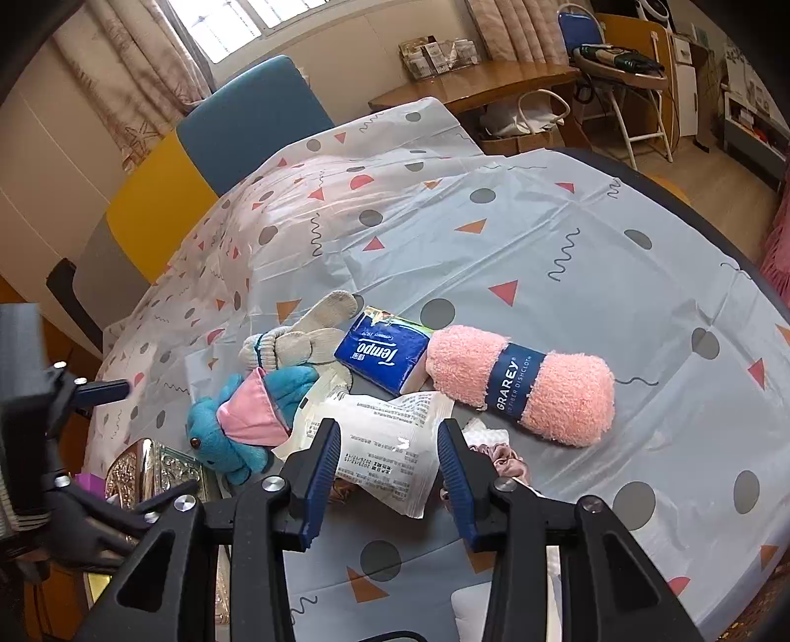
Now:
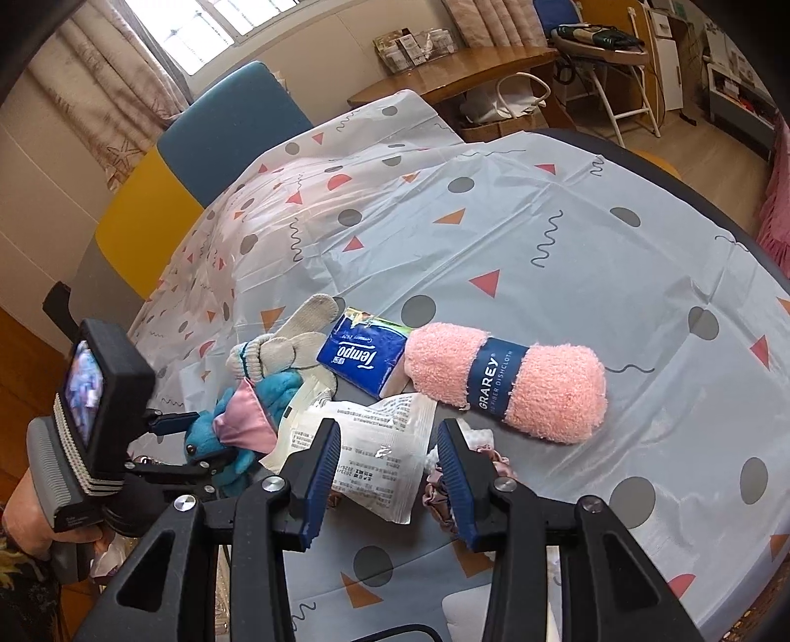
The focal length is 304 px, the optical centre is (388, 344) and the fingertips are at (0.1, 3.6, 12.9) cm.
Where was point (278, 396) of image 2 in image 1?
[293, 388]
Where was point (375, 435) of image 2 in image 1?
[395, 430]
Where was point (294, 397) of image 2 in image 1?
[309, 390]
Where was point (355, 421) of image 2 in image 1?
[375, 415]
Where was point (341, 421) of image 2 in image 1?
[354, 417]
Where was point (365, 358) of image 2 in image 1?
[386, 355]
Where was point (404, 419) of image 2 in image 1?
[423, 415]
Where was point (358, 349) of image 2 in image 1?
[379, 346]
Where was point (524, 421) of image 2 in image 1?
[539, 423]
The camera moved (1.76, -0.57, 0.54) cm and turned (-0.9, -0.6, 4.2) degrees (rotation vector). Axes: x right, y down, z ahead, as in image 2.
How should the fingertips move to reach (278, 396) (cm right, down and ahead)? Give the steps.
In image 1: (293, 388)
Lens distortion: too large to triangulate
Estimated depth ≈ 23.2 cm
Right of the camera ≈ -8.9 cm
Down from the camera ≈ 4.1 cm
From the fingertips = (right, down, depth) - fingertips = (-8.9, 4.1, 23.2) - (0.1, 3.6, 12.9) = (-9.0, 0.5, 10.3) cm
Between the fingers? no
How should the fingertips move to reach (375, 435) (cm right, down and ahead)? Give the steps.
In image 1: (395, 430)
Lens distortion: small
With the camera's turn undone = (395, 430) rotated by (0.9, 0.6, -4.2) degrees = (404, 424)
Disparity in x = 404 - 375 = 29 px
Pixels from centre = 404 - 388 = 16 px
Depth = (focal length · move right - pixels from centre · move ahead) / disparity = (304 · 1.76 - 16 · 0.54) / 29 = (535.04 - 8.64) / 29 = 526.4 / 29 = 18.2 cm
Right of the camera ≈ -0.7 cm
Down from the camera ≈ 5.6 cm
From the fingertips = (right, down, depth) - fingertips = (-0.7, 5.6, 18.2) - (0.1, 3.6, 12.9) = (-0.8, 2.0, 5.3) cm
Between the fingers? no
